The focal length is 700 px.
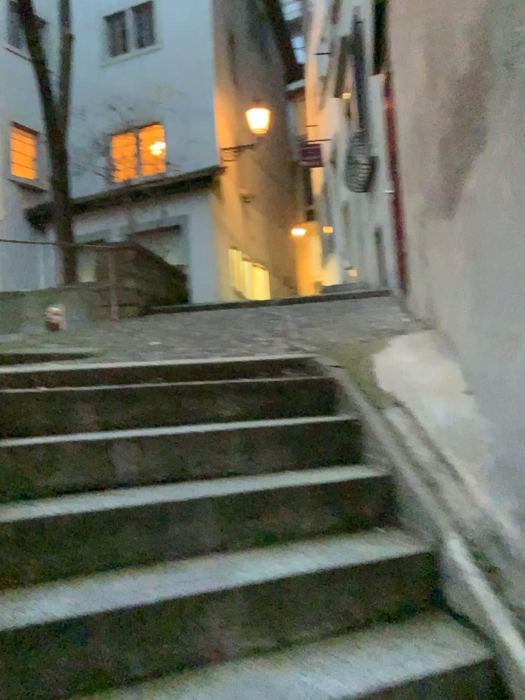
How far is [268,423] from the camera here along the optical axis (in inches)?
105

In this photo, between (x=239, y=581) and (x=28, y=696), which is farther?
(x=239, y=581)

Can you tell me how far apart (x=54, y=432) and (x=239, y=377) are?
3.10ft

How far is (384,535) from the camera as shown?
7.22 ft

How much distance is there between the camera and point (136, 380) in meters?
2.89

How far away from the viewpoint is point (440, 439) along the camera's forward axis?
2517mm

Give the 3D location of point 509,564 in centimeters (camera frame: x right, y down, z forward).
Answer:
(68, 59, 195)

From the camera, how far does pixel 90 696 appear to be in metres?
1.57

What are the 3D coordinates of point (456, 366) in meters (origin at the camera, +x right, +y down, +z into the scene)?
(0.83, 0.07, 3.02)

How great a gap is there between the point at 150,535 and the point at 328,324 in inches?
111

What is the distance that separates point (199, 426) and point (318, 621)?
990mm

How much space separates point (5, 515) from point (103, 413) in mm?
769

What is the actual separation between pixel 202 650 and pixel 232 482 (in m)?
0.62

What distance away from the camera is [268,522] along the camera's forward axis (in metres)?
2.19

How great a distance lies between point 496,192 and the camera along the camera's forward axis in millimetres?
2192

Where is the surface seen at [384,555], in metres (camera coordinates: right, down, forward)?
(0.34, 0.58, 2.00)

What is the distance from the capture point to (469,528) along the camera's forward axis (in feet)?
6.85

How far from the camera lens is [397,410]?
9.22 ft

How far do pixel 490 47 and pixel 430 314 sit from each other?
6.49 ft

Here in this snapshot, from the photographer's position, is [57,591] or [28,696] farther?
[57,591]
